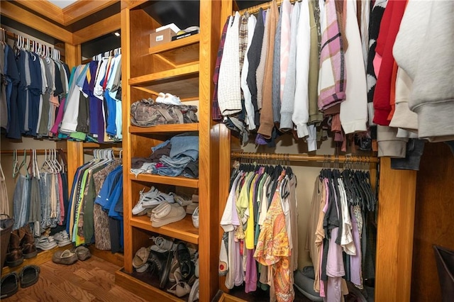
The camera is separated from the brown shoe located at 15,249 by 1.6 meters.
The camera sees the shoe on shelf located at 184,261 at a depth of 1.5 meters.
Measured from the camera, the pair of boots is 1.6 meters away.
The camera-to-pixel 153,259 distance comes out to 1.5 meters.
